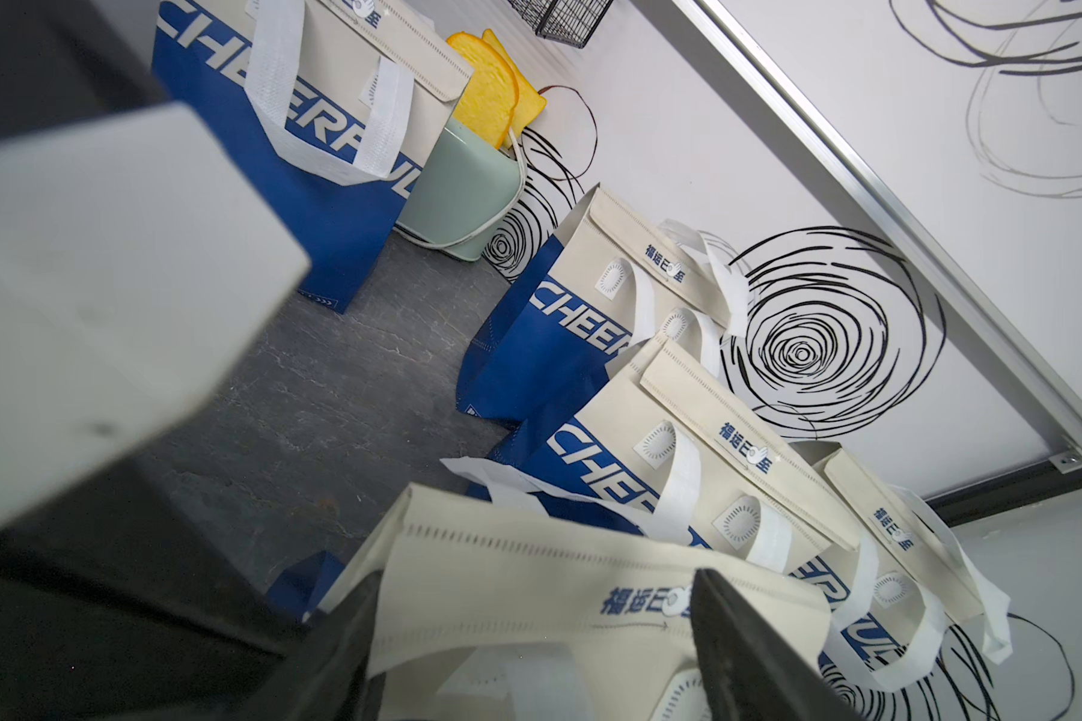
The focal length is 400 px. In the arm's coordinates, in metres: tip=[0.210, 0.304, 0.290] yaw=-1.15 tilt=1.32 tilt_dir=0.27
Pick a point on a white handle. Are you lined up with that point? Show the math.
White handle: at (273, 63)
Spot straight below the gripper: (516, 607)
Offset right in the image ~ -0.181 m
Offset up in the image ~ 0.275 m
Image right, in the arm's axes = (cos(yaw), sin(yaw)) = (cos(-1.15), sin(-1.15)) = (0.408, -0.913)
Image up, in the arm's axes = (-sin(yaw), cos(yaw)) = (0.913, 0.408)
Move = offset right * image right + offset up * image up = -0.181 * (0.408, -0.913) + 0.275 * (0.913, 0.408) = (0.177, 0.277) m
New position = tip + move = (0.210, 0.304) + (0.177, 0.277) = (0.387, 0.581) m
Length of the move = sqrt(0.177**2 + 0.277**2) = 0.329 m
Lined up (within 0.02 m)? 0.329 >= 0.02, so no
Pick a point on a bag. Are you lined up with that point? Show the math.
Bag: at (333, 171)
Spot straight below the gripper: (516, 607)
Offset right in the image ~ -0.131 m
Offset up in the image ~ 0.267 m
Image right, in the arm's axes = (cos(yaw), sin(yaw)) = (cos(-1.15), sin(-1.15)) = (0.408, -0.913)
Image up, in the arm's axes = (-sin(yaw), cos(yaw)) = (0.913, 0.408)
Move = offset right * image right + offset up * image up = -0.131 * (0.408, -0.913) + 0.267 * (0.913, 0.408) = (0.190, 0.229) m
New position = tip + move = (0.210, 0.304) + (0.190, 0.229) = (0.400, 0.533) m
Length of the move = sqrt(0.190**2 + 0.229**2) = 0.298 m
Lined up (within 0.02 m)? 0.298 >= 0.02, so no
